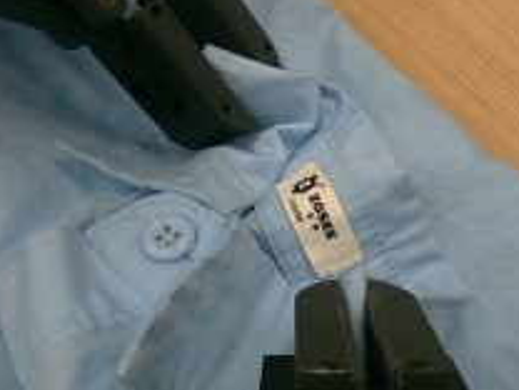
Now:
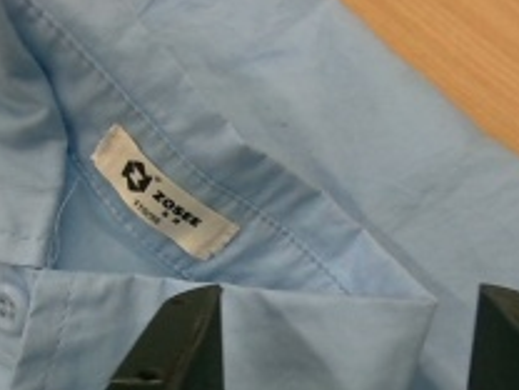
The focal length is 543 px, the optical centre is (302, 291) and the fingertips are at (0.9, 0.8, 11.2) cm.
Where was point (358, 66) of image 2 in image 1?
[360, 74]
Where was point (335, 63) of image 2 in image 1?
[338, 78]
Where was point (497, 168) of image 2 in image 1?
[503, 184]
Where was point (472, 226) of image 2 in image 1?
[478, 241]
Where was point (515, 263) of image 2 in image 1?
out of view
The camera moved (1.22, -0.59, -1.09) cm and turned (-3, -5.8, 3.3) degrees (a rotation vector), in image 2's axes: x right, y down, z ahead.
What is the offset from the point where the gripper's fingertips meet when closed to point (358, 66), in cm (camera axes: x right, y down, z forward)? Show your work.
Match in image 1: (360, 74)
Lens distortion: small
Corrected for the turn = (360, 74) rotated by (3, 5.8, -3.3) degrees = (404, 32)
Shift in x = 404 − 358 = 46 px
Pixels from centre = 404 − 302 = 102 px
Depth = (focal length × move right − pixels from centre × move ahead) ÷ shift = (543 × 1.22 − 102 × (-1.09)) ÷ 46 = (662.46 − (-111.18)) ÷ 46 = 773.64 ÷ 46 = 16.8 cm
Right of the camera = (x − centre x) × depth ÷ focal length = (358 − 302) × 16.8 ÷ 543 = 1.7 cm
Down from the camera = (y − centre y) × depth ÷ focal length = (66 − 291) × 16.8 ÷ 543 = -7.0 cm
Offset = (right, down, depth) − fingertips = (1.7, -7.0, 16.8) − (0.9, 0.8, 11.2) = (0.8, -7.8, 5.6) cm
Would the fingertips close on that exact spot? no
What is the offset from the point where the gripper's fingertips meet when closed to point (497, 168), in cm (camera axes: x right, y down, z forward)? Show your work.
Match in image 1: (503, 184)
Lens distortion: small
Corrected for the turn = (503, 184) rotated by (3, 5.8, -3.3) degrees = (563, 135)
Shift in x = 563 − 497 = 66 px
Pixels from centre = 563 − 302 = 261 px
Depth = (focal length × move right − pixels from centre × move ahead) ÷ shift = (543 × 1.22 − 261 × (-1.09)) ÷ 66 = (662.46 − (-284.49)) ÷ 66 = 946.95 ÷ 66 = 14.3 cm
Right of the camera = (x − centre x) × depth ÷ focal length = (497 − 302) × 14.3 ÷ 543 = 5.1 cm
Down from the camera = (y − centre y) × depth ÷ focal length = (168 − 291) × 14.3 ÷ 543 = -3.2 cm
Offset = (right, down, depth) − fingertips = (5.1, -3.2, 14.3) − (0.9, 0.8, 11.2) = (4.2, -4.0, 3.1) cm
Would the fingertips close on that exact spot? no
